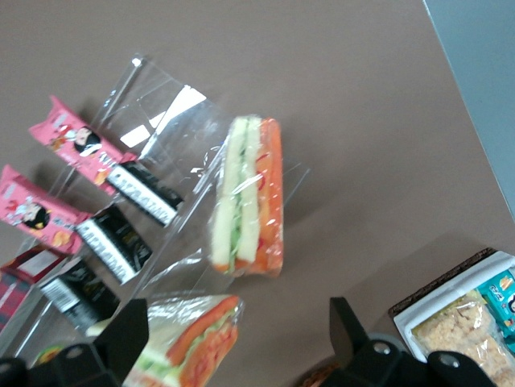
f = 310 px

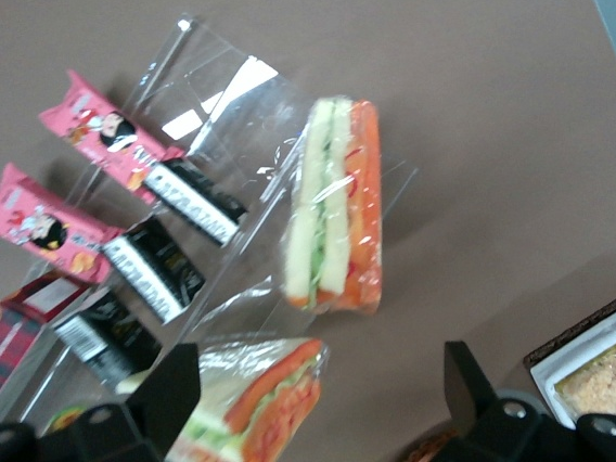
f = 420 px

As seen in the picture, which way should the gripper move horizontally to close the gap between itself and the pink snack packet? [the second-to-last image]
left
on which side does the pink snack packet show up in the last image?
left
